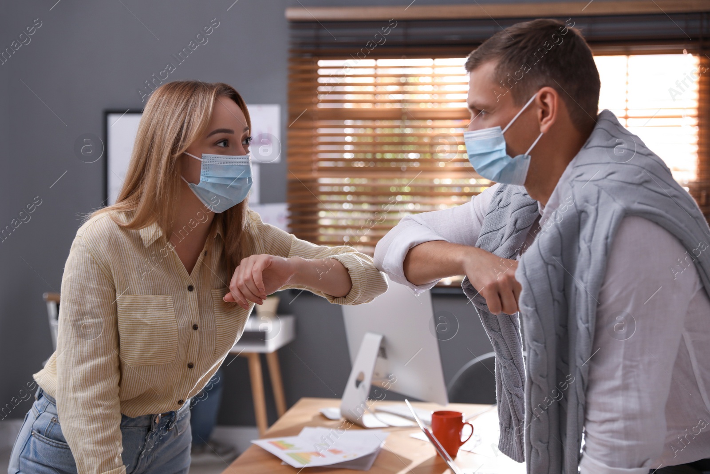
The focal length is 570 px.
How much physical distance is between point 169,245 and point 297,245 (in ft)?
1.16

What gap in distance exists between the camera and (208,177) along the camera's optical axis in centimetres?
131

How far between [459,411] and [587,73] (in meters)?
1.12

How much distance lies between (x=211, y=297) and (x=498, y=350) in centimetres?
66

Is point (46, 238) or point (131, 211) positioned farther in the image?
point (46, 238)

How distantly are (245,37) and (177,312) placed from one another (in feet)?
9.19

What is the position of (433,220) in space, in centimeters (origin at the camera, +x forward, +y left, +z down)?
(137, -19, -4)

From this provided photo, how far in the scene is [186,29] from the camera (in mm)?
3676

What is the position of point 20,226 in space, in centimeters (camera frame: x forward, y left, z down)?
(380, 224, -7)

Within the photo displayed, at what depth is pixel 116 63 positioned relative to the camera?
375cm

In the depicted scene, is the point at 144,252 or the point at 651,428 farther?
the point at 144,252

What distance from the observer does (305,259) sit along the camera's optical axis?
1379 mm

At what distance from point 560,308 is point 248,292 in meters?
0.66

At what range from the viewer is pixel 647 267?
2.67ft

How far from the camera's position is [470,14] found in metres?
3.45

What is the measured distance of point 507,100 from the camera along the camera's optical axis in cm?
104

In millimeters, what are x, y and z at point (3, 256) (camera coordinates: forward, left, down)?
(3748, 2319, 129)

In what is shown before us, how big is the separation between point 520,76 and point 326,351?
2815 mm

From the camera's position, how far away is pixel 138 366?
1.21 m

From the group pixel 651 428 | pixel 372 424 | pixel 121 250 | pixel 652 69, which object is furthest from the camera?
pixel 652 69

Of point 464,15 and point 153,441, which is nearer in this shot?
point 153,441

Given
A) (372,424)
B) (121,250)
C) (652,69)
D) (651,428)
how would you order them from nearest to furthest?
1. (651,428)
2. (121,250)
3. (372,424)
4. (652,69)

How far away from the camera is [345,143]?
142 inches
